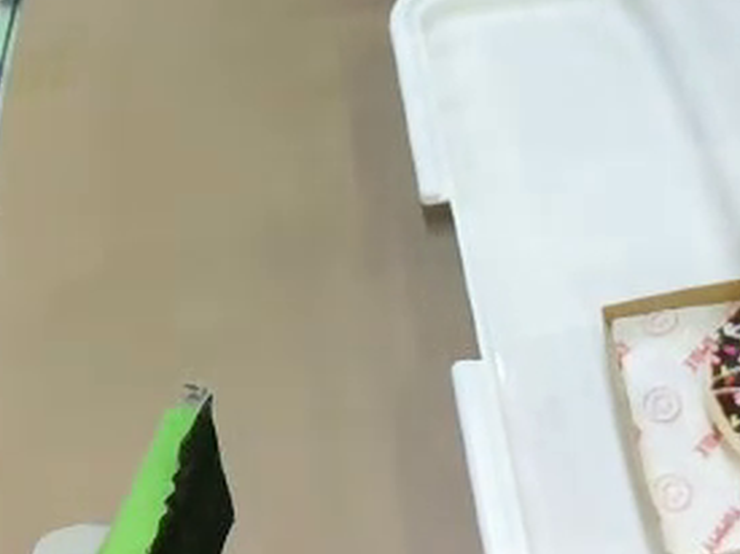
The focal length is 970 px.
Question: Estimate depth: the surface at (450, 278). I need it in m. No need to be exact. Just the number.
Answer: 0.52

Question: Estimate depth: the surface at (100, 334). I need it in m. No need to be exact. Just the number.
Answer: 0.53

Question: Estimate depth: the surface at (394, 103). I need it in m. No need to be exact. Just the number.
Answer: 0.59

